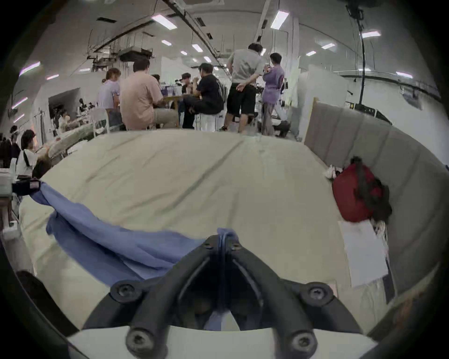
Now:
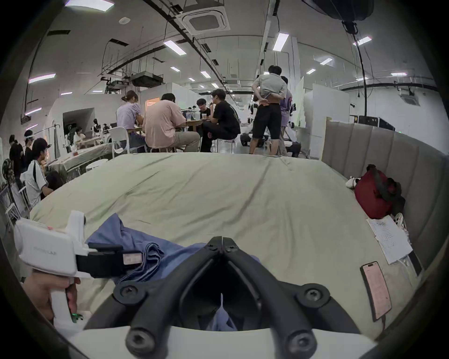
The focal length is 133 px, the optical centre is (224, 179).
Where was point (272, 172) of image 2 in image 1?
[239, 153]
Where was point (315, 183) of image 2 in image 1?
[286, 169]
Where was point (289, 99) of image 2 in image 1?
[280, 77]
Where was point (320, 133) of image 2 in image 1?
[311, 115]
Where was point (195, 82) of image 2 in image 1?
[187, 55]
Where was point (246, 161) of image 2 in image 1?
[216, 140]
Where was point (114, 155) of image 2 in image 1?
[95, 135]
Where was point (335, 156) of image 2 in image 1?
[319, 140]
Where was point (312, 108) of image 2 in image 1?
[306, 88]
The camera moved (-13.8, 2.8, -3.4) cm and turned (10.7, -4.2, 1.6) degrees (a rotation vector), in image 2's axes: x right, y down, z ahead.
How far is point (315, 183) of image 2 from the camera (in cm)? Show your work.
Match in image 1: (286, 169)
Lens distortion: too large to triangulate
Depth by eye ≈ 55.5 cm
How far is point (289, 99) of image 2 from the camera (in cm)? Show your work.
Match in image 1: (280, 77)
Lens distortion: too large to triangulate
Depth by eye ≈ 194.0 cm
